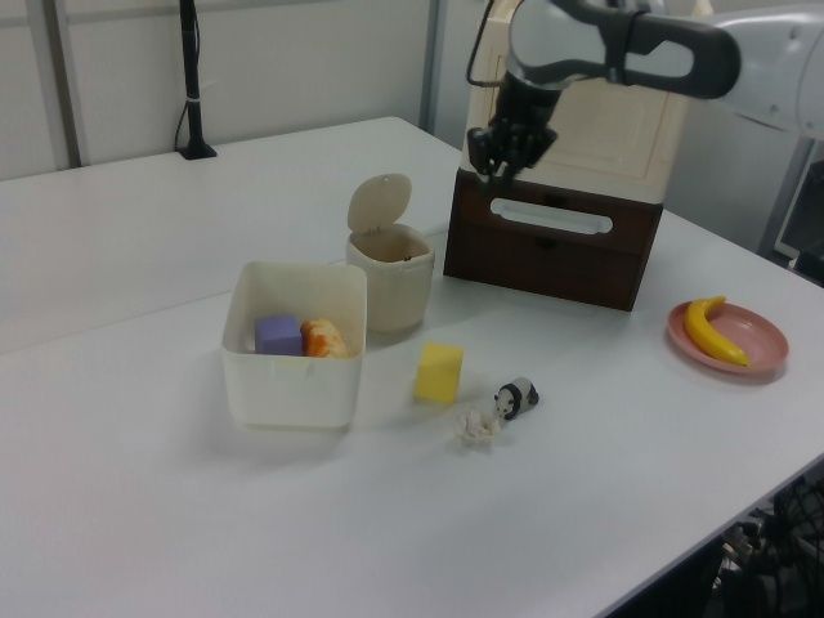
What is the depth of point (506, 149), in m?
1.022
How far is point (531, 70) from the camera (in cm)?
80.7
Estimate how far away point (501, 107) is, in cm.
98.4
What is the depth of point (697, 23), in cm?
67.9
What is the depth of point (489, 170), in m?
1.044
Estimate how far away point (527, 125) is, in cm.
98.0
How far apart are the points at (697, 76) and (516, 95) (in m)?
0.313
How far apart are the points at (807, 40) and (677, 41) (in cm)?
10.2
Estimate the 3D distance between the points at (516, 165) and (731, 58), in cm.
42.0
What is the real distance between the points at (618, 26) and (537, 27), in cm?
8.9
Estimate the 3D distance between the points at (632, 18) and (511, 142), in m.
0.312
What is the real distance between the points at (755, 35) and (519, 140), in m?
0.401
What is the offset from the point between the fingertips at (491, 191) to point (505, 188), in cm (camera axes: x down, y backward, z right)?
-0.3, 0.4, 1.9
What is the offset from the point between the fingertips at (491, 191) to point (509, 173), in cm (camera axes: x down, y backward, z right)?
-2.2, 1.7, 2.3
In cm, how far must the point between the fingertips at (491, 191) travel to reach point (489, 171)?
5.3
